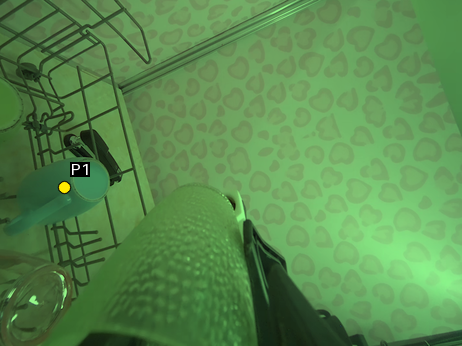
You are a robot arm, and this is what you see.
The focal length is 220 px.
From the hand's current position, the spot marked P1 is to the left.
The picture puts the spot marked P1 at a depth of 0.27 m.
